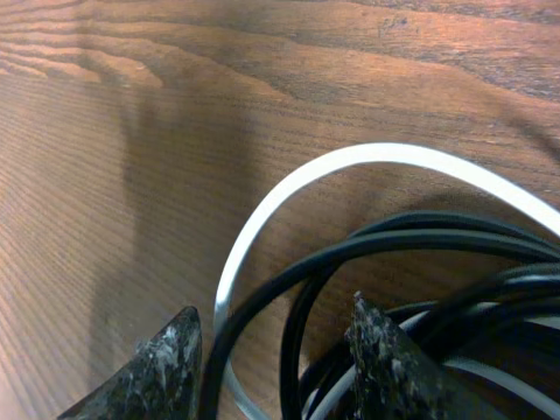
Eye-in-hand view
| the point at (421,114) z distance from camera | 4in |
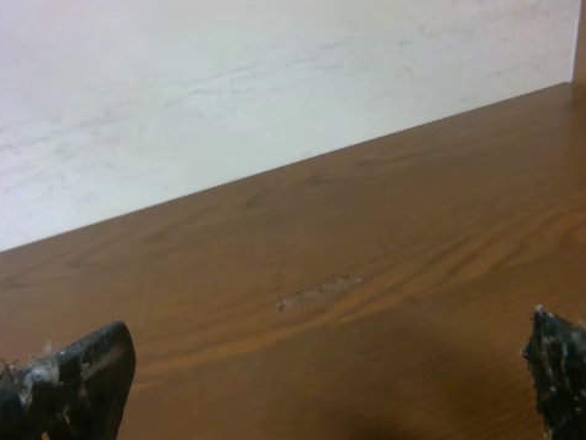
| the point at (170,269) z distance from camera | 18in |
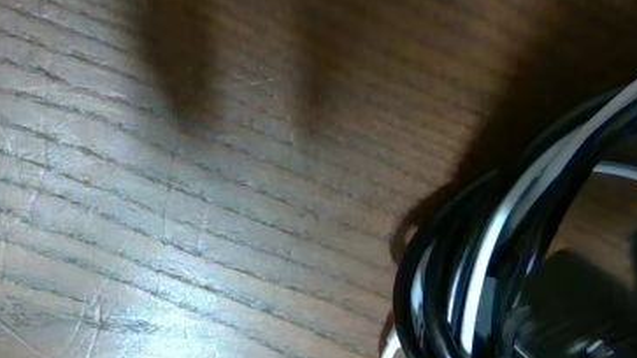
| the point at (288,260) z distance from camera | 6in |
